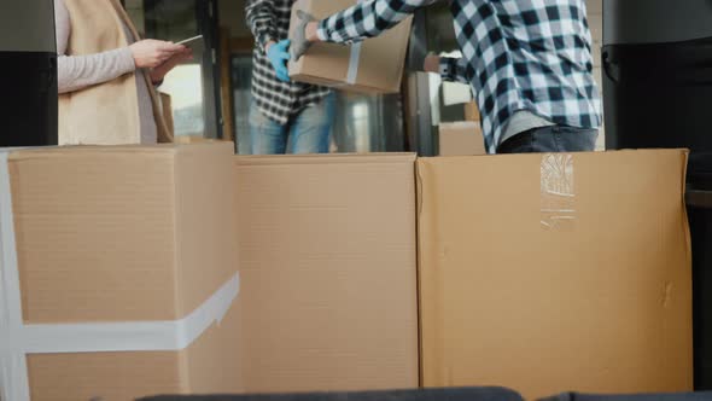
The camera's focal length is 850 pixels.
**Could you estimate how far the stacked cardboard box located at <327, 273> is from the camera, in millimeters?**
About 1962mm.

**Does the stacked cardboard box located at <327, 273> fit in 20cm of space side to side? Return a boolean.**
False

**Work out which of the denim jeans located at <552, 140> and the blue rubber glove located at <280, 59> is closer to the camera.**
The denim jeans.

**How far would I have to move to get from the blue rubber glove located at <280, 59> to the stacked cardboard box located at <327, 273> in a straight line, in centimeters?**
About 169.9cm.

